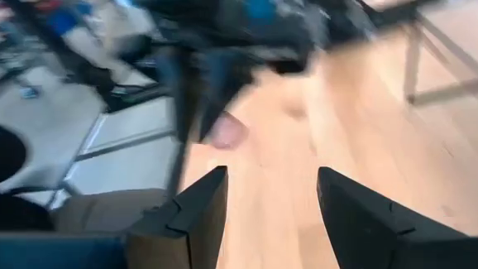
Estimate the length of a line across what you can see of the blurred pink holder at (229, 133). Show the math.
Physical size ≈ 6.6 cm
Edge pixels: (218, 149), (237, 119)
Size in pixels = √((237 - 218)² + (149 - 119)²) = 36 px
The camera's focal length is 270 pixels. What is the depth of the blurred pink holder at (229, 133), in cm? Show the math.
Distance = focal length · physical size / size in pixels = 270 · 6.6 / 36 = 49.5 cm
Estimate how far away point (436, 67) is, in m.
0.45
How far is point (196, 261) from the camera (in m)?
0.07
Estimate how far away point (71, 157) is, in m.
2.34
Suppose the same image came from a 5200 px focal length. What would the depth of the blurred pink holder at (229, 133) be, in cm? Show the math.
Distance = focal length · physical size / size in pixels = 5200 · 6.6 / 36 = 953.3 cm
